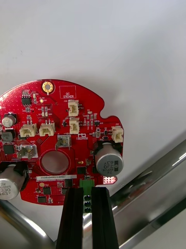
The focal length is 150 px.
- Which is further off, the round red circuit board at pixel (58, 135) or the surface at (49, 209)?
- the surface at (49, 209)
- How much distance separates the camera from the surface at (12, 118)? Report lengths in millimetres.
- 92 mm
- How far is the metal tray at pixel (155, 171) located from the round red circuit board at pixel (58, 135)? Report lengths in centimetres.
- 9.6 cm
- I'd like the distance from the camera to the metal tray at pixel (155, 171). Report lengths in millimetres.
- 138 mm
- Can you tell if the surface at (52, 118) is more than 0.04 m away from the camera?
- yep
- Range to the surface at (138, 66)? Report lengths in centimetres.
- 11.6 cm
